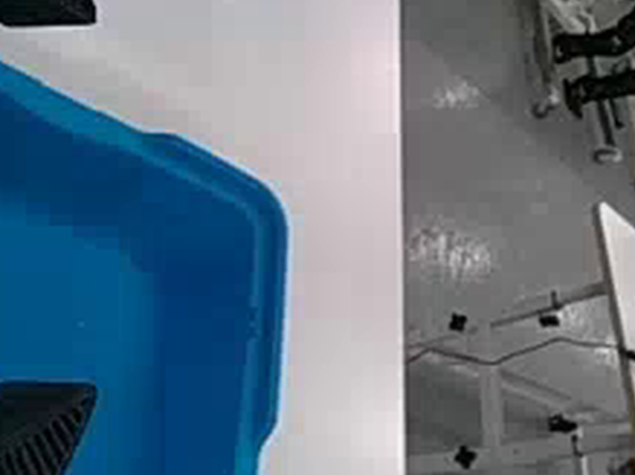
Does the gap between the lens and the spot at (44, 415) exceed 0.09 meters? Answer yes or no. yes
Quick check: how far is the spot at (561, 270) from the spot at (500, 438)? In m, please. about 1.611 meters
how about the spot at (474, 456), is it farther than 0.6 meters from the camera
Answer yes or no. yes
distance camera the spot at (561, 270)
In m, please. about 2.631 meters
